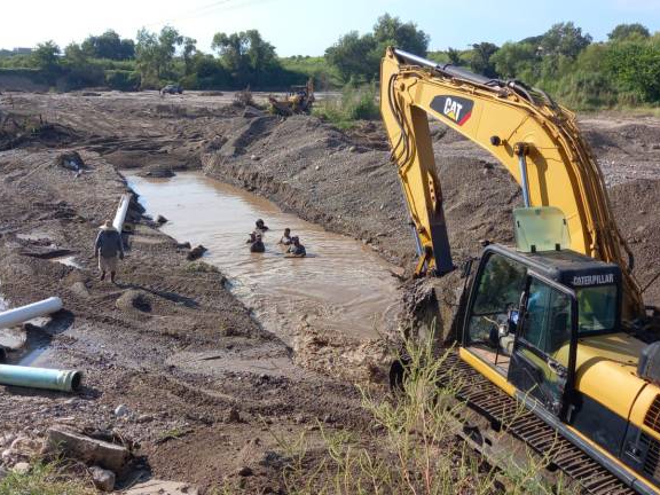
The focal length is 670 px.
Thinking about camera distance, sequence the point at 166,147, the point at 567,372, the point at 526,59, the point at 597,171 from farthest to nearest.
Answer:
1. the point at 526,59
2. the point at 166,147
3. the point at 597,171
4. the point at 567,372

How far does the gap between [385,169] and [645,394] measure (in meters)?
14.6

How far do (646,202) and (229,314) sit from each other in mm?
8350

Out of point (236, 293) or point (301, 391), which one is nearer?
point (301, 391)

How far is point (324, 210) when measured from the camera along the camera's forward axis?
18.3m

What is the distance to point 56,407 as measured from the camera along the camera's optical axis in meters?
7.10

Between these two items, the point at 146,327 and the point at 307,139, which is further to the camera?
the point at 307,139

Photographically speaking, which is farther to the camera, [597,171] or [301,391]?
[301,391]

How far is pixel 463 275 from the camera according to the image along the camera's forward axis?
28.5ft

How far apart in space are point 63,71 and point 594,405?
68053 mm

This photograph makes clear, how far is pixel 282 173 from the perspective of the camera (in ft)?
71.8

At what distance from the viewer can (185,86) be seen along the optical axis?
209 feet

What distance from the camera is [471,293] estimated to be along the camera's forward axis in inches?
252

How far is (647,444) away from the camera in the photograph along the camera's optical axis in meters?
4.58

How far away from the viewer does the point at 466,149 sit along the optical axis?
22.9 metres

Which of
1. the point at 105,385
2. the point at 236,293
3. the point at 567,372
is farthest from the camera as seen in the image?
the point at 236,293

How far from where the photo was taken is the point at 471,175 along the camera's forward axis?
16667 mm

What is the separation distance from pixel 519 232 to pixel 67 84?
65.0m

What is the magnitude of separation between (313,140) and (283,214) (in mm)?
4865

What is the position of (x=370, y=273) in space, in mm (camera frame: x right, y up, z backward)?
(834, -530, -13891)

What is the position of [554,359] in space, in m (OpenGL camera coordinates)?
(1.75, -0.87, -5.34)

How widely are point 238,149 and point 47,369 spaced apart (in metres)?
18.9

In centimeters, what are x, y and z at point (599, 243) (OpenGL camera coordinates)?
(254, 4, -642)
